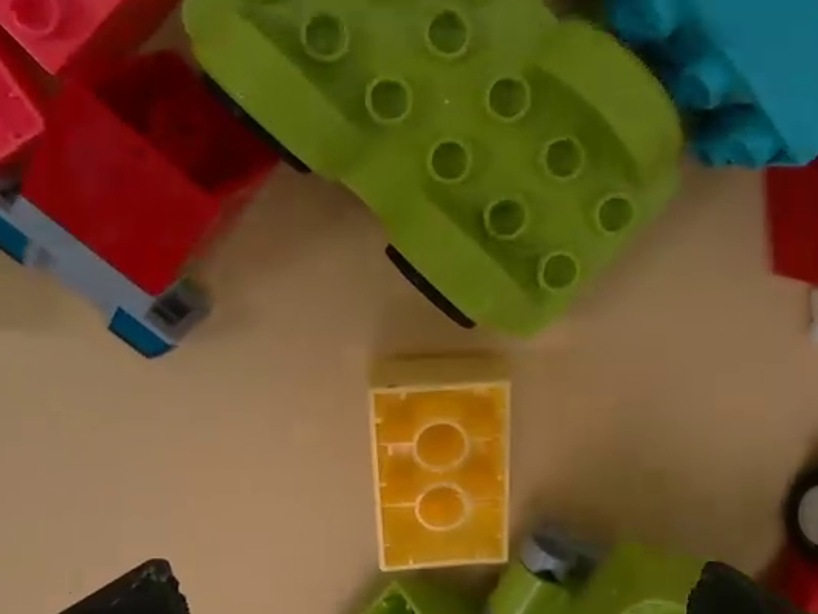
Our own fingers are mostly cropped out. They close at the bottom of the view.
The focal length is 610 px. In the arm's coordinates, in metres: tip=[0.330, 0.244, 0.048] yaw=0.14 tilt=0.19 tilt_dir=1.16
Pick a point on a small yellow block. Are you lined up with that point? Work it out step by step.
Small yellow block: at (443, 479)
Going straight down, the gripper lands at: (412, 457)
Error right in the picture ≈ 0.008 m
Error up in the picture ≈ -0.006 m
Picture right, in the arm's axes = (cos(yaw), sin(yaw)) = (cos(0.14), sin(0.14)) = (0.990, 0.140)
Picture up, in the arm's axes = (-sin(yaw), cos(yaw)) = (-0.140, 0.990)
Move = error right × picture right + error up × picture up = 0.008 × (0.990, 0.140) + (-0.006) × (-0.140, 0.990) = (0.009, -0.005) m
Target = tip + move = (0.330, 0.244) + (0.009, -0.005) = (0.339, 0.239) m
Length of the move = √(0.009² + (-0.005)²) = 0.010 m
Lined up (within 0.02 m)? 0.010 < 0.02, so yes
